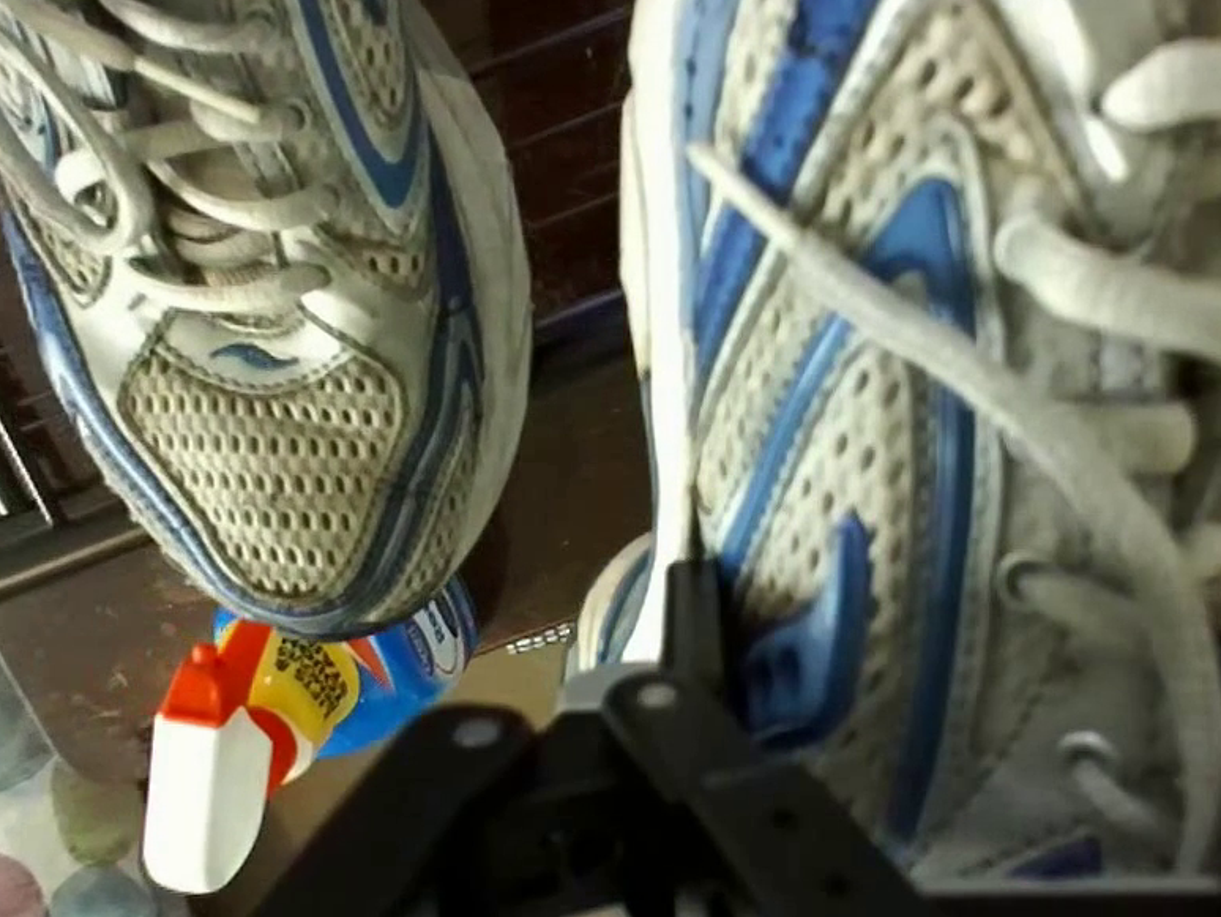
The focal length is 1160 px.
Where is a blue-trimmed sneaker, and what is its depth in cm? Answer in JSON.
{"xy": [190, 59], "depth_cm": 19.8}
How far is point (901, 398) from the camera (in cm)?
13.0
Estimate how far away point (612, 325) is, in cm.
45.5
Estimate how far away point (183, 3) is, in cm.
19.4
